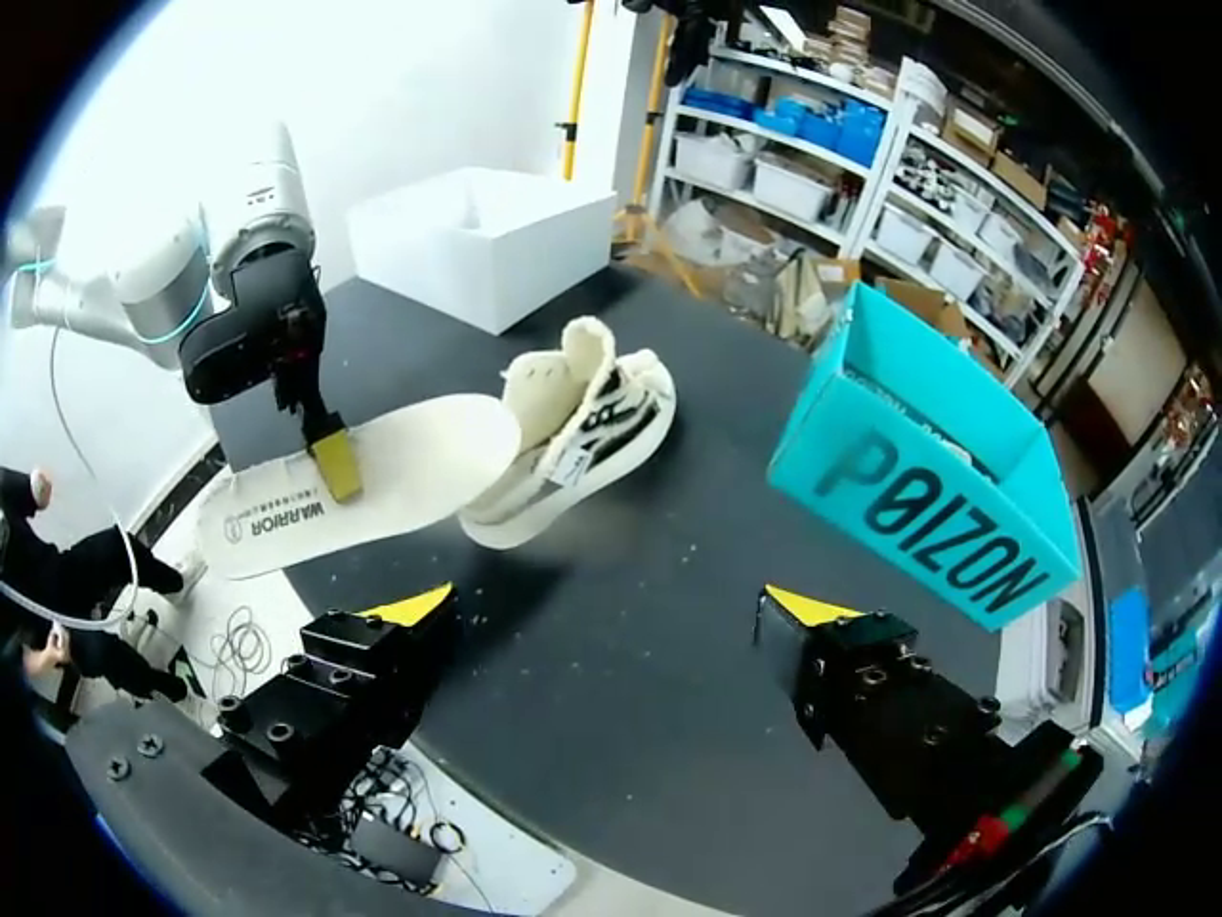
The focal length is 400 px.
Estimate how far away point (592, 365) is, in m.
0.344
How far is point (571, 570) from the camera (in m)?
0.324
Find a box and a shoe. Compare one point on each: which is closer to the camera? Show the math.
Box: pixel (455, 239), depth ≈ 42.1 cm
Shoe: pixel (596, 411), depth ≈ 30.9 cm
Comparison: 30.9 < 42.1
Answer: shoe
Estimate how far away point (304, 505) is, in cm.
19.0
